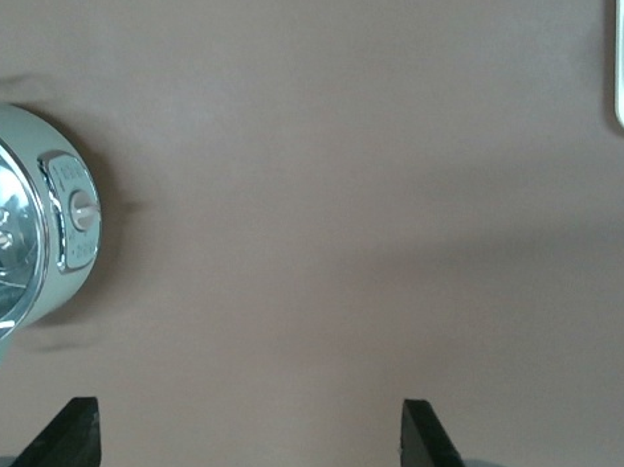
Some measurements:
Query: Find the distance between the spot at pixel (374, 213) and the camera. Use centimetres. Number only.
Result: 57.9
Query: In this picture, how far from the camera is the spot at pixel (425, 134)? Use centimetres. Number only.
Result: 56.2
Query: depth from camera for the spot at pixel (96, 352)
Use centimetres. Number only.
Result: 61.4
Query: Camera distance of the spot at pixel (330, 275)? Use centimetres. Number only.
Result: 59.2
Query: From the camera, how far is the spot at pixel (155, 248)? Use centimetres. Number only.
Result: 58.9
